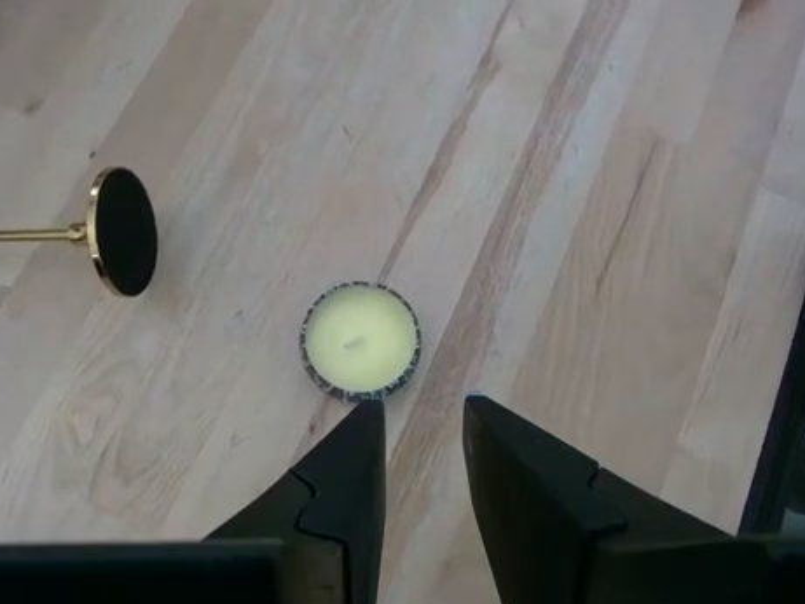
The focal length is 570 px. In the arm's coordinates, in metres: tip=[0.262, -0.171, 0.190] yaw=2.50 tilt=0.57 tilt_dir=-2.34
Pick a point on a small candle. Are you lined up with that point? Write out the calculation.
Small candle: pixel (362, 339)
Where the gripper would land: (357, 434)
Gap right in the image ~ 0.001 m
Gap up in the image ~ 0.047 m
Image right, in the arm's axes = (cos(yaw), sin(yaw)) = (cos(2.50), sin(2.50)) = (-0.801, 0.598)
Image up, in the arm's axes = (-sin(yaw), cos(yaw)) = (-0.598, -0.801)
Move = gap right * image right + gap up * image up = 0.001 * (-0.801, 0.598) + 0.047 * (-0.598, -0.801) = (-0.029, -0.037) m
New position = tip + move = (0.262, -0.171) + (-0.029, -0.037) = (0.233, -0.208) m
Length of the move = sqrt((-0.029)**2 + (-0.037)**2) = 0.047 m
Lined up (within 0.02 m)? 0.047 >= 0.02, so no
